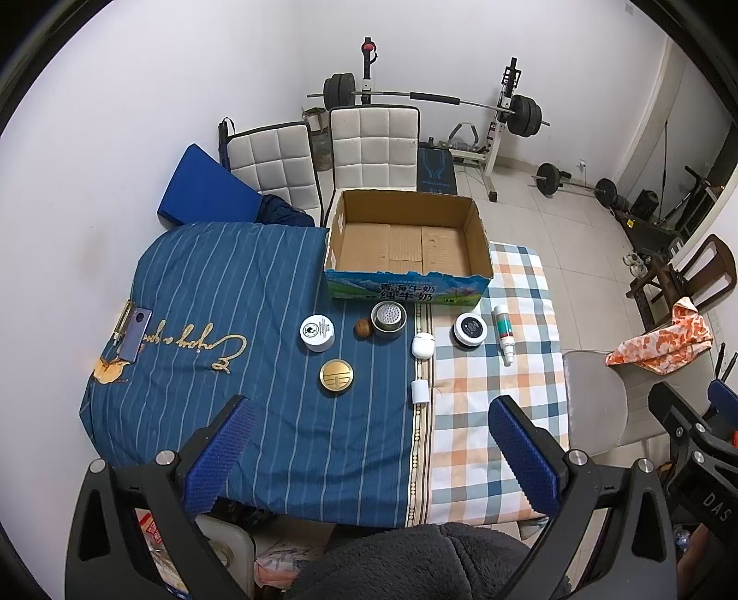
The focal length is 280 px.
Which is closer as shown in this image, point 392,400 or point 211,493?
point 211,493

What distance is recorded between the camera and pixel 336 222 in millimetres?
610

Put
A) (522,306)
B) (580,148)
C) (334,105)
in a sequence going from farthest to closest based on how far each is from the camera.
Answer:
(580,148) > (334,105) > (522,306)

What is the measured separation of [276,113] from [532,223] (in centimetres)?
189.0

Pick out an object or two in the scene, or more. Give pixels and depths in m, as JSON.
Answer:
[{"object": "white jar", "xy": [317, 333], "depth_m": 0.551}, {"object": "smartphone", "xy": [132, 330], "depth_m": 0.567}, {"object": "gold round tin", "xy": [337, 376], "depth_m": 0.519}, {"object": "black-lidded jar", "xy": [469, 329], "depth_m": 0.558}, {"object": "white tube", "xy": [504, 333], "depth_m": 0.558}, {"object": "small white cylinder", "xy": [420, 393], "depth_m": 0.502}]

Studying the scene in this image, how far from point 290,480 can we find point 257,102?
159.2cm

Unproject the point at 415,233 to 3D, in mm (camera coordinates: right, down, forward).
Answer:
(115, -208, 708)

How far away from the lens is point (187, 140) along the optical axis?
28.25 inches

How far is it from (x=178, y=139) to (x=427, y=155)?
65.48 inches

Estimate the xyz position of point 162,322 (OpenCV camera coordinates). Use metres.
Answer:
(-0.536, 0.023, 0.582)

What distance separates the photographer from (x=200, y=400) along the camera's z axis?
50.6 centimetres

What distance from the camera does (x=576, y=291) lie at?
1.489 meters

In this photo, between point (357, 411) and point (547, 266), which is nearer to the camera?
point (357, 411)

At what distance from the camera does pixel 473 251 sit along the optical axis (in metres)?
0.629

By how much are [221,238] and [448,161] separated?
5.573 feet

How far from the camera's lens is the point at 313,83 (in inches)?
62.16

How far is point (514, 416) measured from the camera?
9.3 centimetres

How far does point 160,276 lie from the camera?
0.625m
